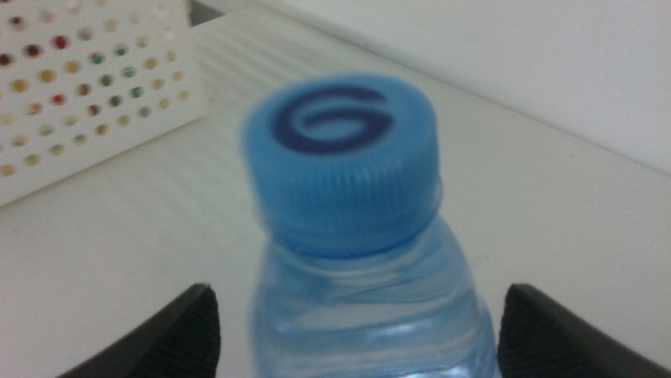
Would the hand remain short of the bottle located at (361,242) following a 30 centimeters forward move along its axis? no
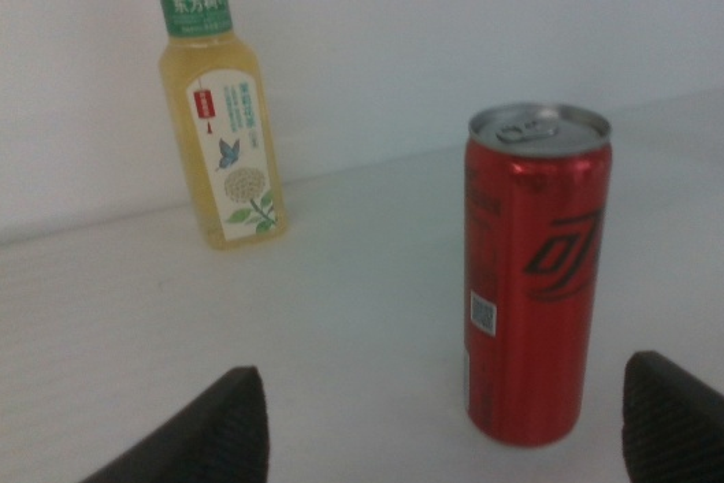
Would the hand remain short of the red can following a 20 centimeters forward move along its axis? no
